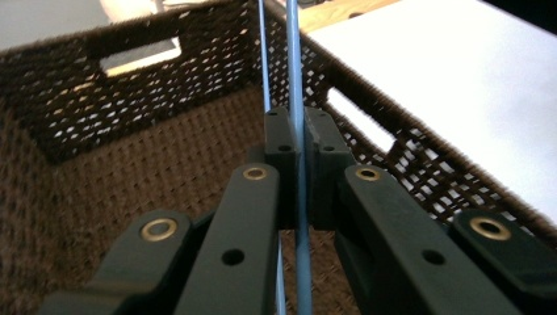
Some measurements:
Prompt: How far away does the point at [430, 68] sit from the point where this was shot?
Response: The point at [430, 68] sits about 44.2cm away.

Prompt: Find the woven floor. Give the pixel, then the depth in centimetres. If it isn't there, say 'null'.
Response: [143, 171], 29.8cm

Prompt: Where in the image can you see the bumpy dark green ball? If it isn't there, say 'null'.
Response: null

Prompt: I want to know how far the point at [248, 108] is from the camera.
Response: 36.4cm from the camera.

